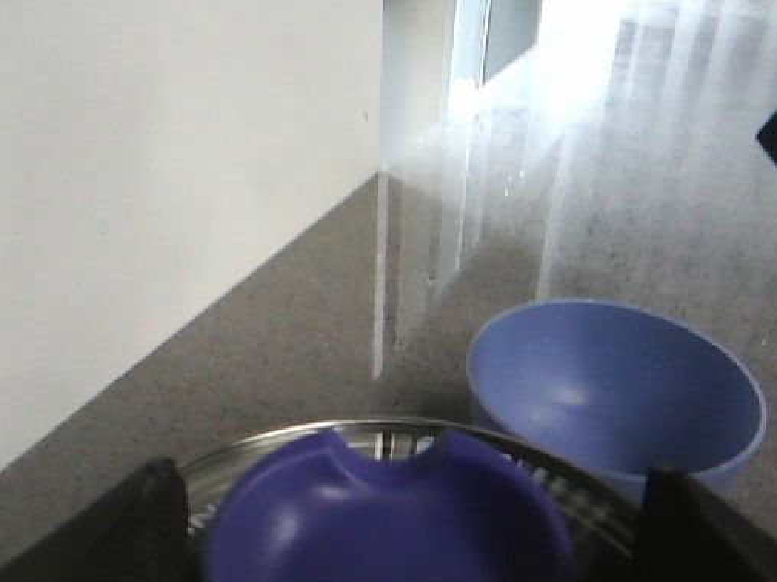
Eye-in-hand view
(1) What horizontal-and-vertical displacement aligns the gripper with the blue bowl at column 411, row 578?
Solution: You point straight at the blue bowl at column 411, row 578 after moving 1 mm left and 15 mm down.
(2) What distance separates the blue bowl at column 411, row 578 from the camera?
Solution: The range from the camera to the blue bowl at column 411, row 578 is 125 mm.
